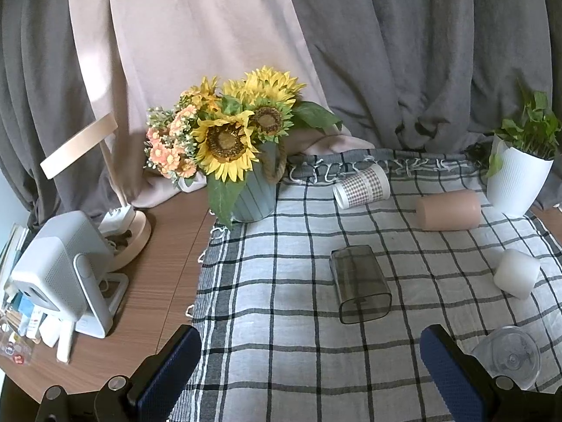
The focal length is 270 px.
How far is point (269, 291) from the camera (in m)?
0.387
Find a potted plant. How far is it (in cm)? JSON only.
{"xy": [227, 134], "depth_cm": 31.6}
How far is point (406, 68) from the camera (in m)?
0.413
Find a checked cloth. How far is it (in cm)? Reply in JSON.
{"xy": [297, 403], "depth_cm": 27.4}
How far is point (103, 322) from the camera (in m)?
0.332
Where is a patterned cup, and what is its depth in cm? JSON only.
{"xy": [369, 185], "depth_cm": 46.9}
